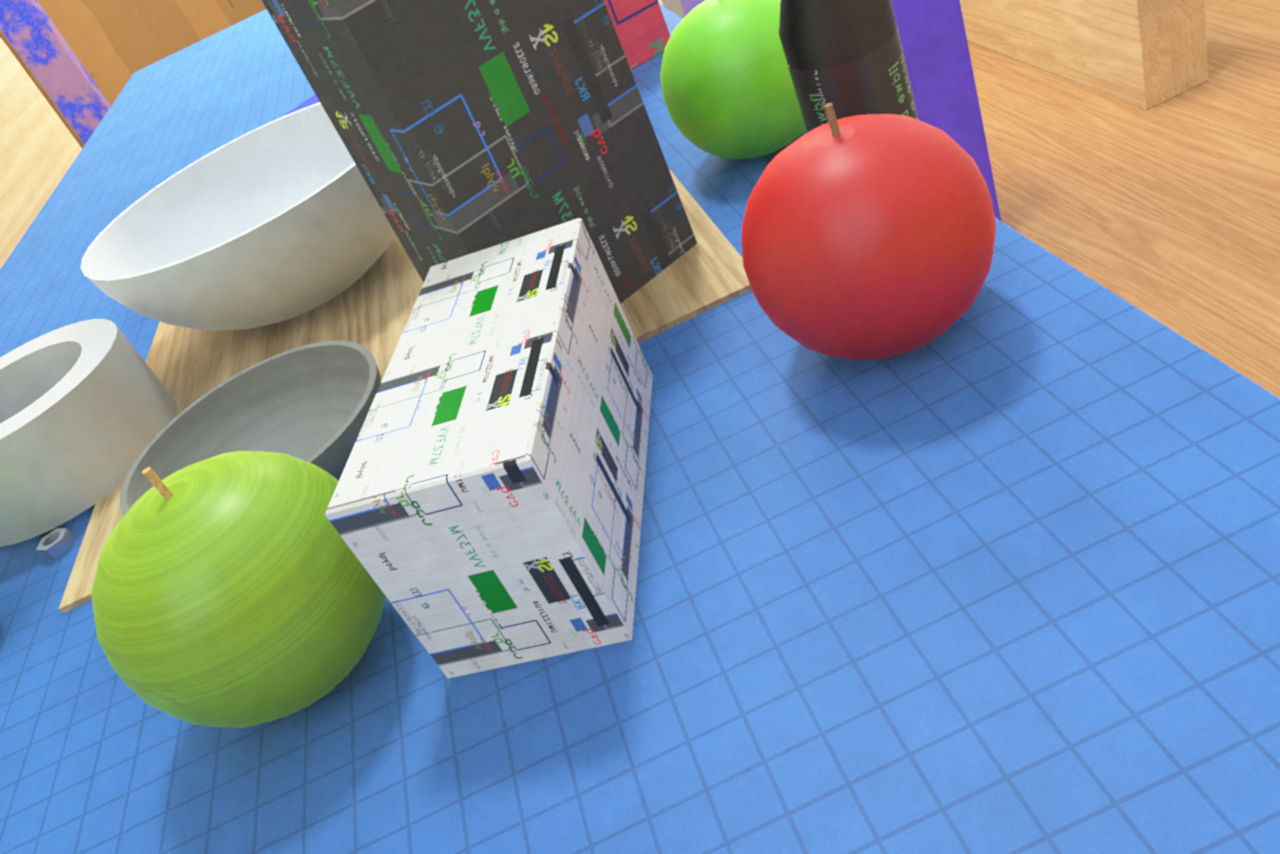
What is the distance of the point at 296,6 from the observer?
0.362 m

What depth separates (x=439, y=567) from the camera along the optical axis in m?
0.279

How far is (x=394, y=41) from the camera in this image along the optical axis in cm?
35.1

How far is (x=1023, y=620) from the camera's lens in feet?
0.824

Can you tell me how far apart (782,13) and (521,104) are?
0.102 meters

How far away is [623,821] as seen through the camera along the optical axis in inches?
9.80

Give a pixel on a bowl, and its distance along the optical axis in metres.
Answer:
(260, 258), 0.491 metres

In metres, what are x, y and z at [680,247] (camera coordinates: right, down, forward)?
(0.018, -0.078, 0.451)

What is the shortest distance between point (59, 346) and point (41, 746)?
0.240 m

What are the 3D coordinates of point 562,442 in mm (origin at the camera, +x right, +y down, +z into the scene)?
(-21, 4, 279)

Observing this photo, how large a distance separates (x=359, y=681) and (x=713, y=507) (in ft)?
0.399

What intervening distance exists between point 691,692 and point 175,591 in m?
0.138

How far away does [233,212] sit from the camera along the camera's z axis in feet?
2.094

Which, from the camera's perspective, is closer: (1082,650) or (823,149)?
(1082,650)

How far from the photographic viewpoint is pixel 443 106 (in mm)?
368

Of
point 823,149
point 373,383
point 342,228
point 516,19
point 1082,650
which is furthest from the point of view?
point 342,228

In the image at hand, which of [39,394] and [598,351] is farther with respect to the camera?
[39,394]

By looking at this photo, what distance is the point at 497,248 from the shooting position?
1.176 ft
